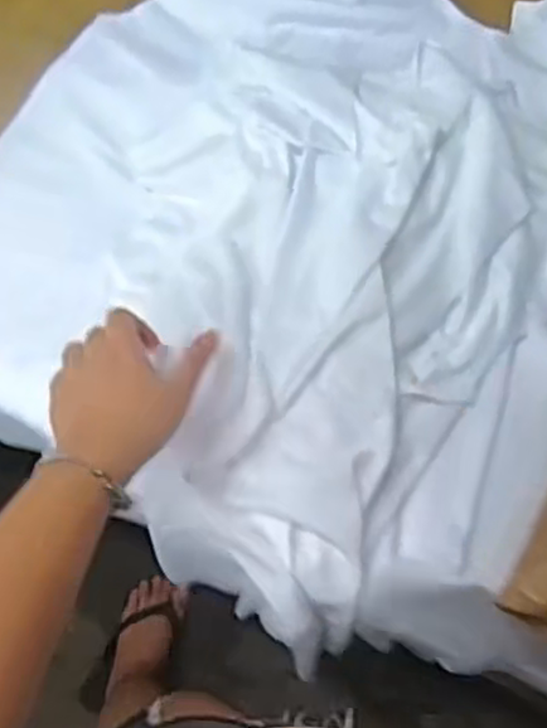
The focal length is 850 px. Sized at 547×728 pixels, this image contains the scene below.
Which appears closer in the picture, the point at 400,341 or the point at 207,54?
the point at 400,341

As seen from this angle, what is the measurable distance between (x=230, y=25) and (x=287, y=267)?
0.774 ft

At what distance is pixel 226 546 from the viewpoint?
0.63 m

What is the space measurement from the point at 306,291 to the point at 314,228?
0.159 ft

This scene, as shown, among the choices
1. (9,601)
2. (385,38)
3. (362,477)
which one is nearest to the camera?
(9,601)

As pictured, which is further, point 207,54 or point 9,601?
point 207,54

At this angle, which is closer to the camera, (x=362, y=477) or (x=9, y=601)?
(x=9, y=601)

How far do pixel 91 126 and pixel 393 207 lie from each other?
0.884ft

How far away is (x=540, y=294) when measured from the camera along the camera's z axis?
0.67 metres

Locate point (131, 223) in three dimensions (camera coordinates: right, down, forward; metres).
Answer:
(-0.115, -0.110, 0.717)

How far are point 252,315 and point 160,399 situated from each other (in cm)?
13.4

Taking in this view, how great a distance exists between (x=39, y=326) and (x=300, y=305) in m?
0.22

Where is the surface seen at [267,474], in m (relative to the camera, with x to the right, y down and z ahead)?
(-0.004, 0.082, 0.613)

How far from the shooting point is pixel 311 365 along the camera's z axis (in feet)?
2.06

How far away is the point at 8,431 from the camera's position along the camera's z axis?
0.72 metres

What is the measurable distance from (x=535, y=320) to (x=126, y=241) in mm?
329

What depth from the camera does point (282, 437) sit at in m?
0.62

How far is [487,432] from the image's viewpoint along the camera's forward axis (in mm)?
651

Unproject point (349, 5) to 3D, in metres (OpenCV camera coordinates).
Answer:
(0.062, -0.283, 0.748)

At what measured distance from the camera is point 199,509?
2.072 feet

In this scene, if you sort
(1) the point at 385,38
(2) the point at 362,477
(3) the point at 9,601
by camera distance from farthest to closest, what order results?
(1) the point at 385,38 → (2) the point at 362,477 → (3) the point at 9,601

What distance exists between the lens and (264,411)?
0.62 metres

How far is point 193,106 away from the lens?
740mm
